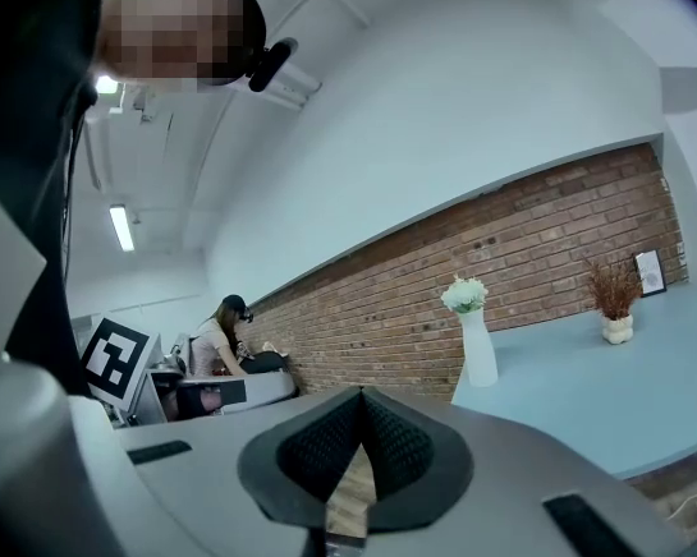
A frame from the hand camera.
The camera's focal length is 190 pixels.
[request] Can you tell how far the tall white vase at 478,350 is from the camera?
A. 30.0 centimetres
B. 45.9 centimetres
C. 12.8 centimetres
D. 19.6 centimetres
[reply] B.
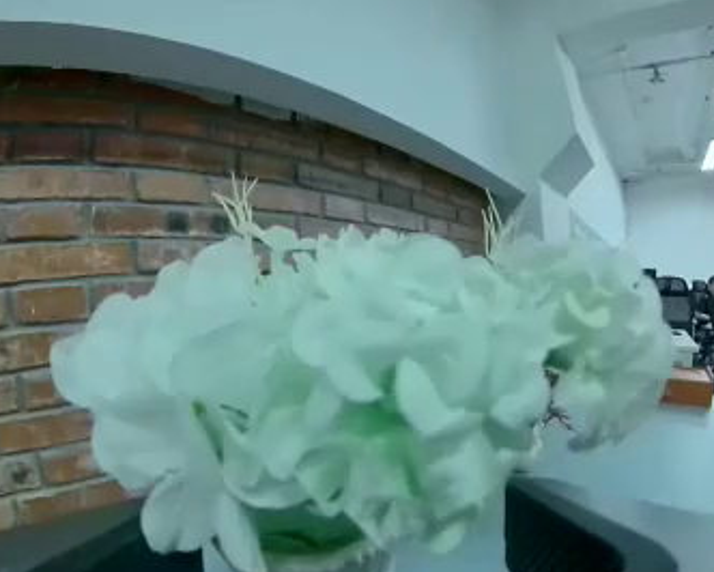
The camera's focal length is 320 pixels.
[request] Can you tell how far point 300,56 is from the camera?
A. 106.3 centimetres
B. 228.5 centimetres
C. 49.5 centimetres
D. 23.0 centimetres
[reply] C.
